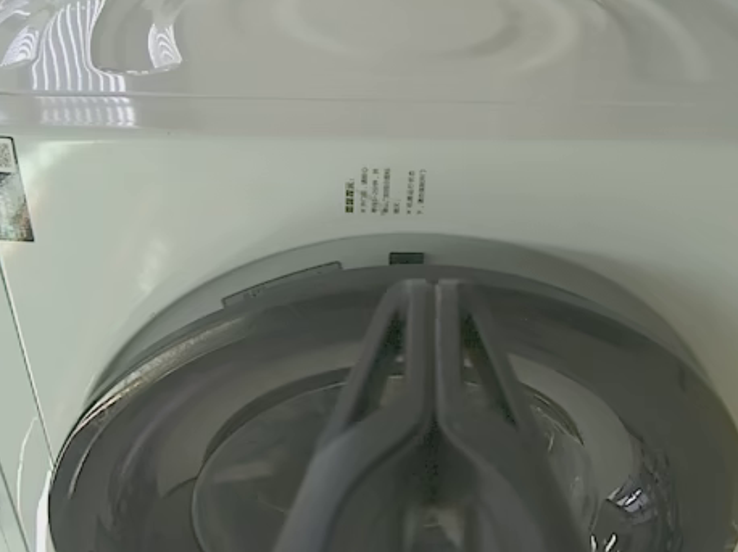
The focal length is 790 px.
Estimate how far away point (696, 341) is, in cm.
49.8
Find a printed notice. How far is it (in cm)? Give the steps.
Location: (387, 190)
Edge pixels: (342, 190), (426, 190)
Apparent size = 426 - 342 = 84 px
True size ~ 4.6 cm
Depth = focal length * true size / apparent size = 790 * 4.6 / 84 = 43.3 cm
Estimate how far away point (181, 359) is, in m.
0.44
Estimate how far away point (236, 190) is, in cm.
43.5
